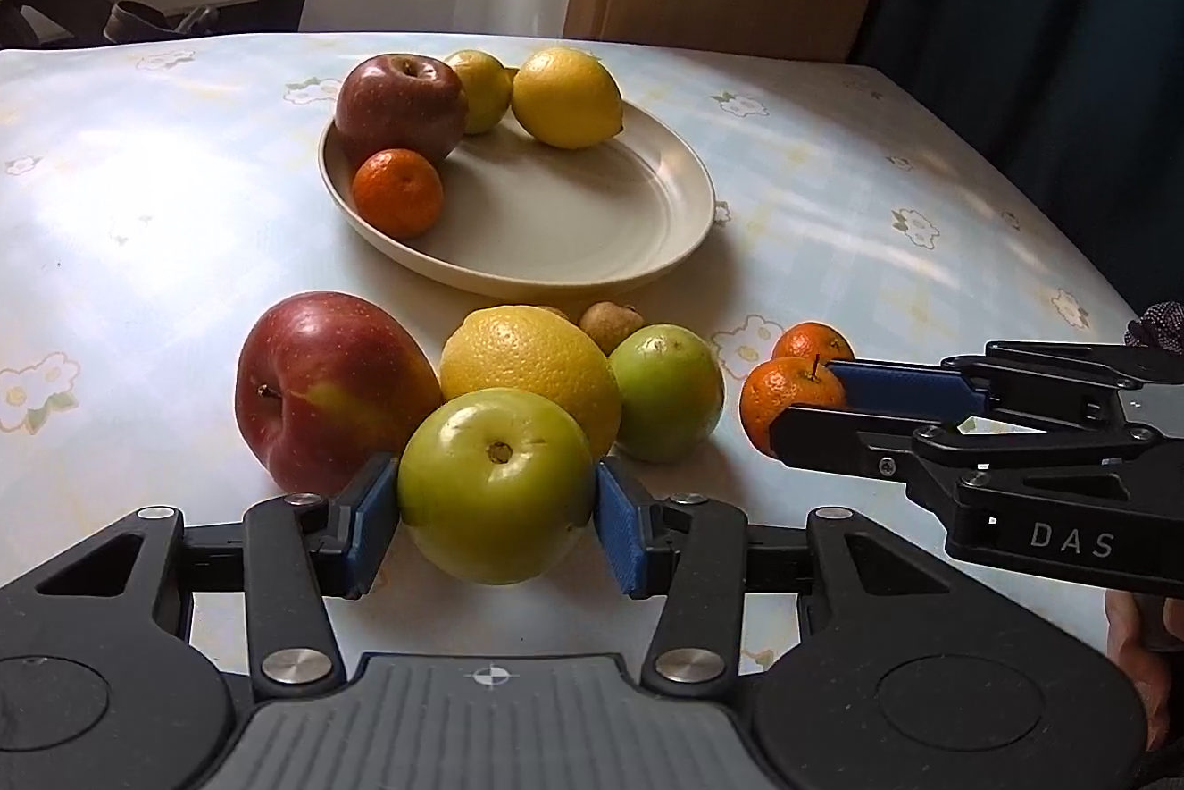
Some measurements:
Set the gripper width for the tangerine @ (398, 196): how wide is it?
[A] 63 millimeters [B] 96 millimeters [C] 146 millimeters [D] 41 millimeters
D
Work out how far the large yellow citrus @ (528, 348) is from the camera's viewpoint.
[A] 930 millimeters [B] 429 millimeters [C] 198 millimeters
C
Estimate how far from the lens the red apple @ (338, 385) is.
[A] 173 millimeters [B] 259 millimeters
A
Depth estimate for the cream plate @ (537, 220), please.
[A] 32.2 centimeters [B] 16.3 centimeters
A
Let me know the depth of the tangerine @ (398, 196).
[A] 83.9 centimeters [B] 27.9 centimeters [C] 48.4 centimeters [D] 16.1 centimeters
B
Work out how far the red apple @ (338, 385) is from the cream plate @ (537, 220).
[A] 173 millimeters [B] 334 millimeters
A
